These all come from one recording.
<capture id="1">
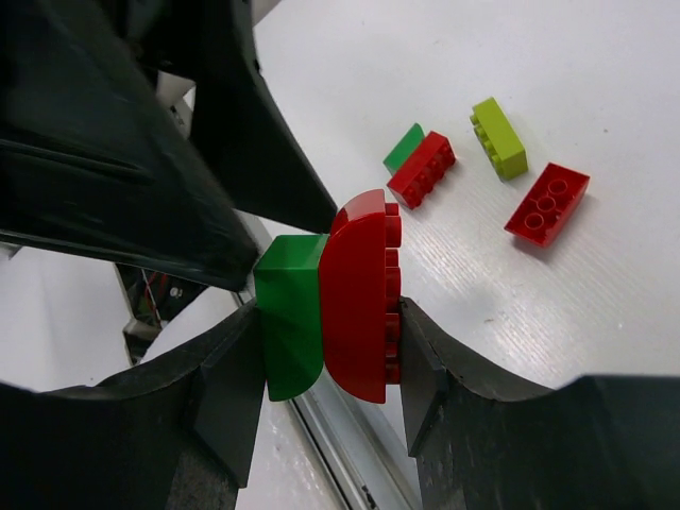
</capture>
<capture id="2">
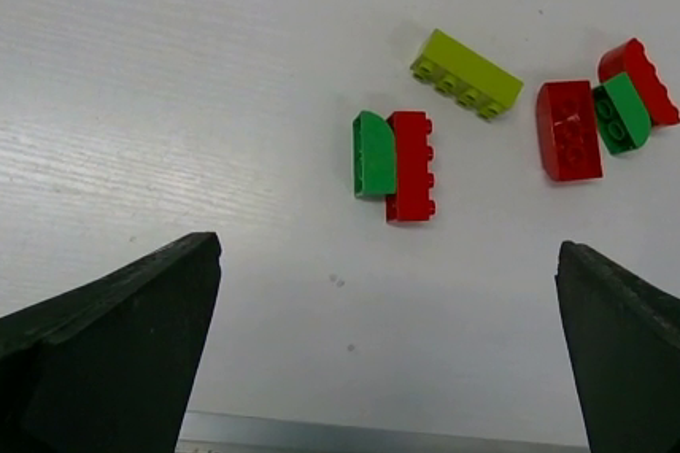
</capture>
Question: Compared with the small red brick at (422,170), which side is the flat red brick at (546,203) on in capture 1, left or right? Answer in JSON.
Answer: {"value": "right"}

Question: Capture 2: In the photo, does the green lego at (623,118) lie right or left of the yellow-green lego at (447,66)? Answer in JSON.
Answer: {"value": "right"}

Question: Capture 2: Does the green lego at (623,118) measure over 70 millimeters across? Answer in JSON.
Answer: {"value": false}

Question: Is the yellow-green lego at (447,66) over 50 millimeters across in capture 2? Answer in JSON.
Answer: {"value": false}

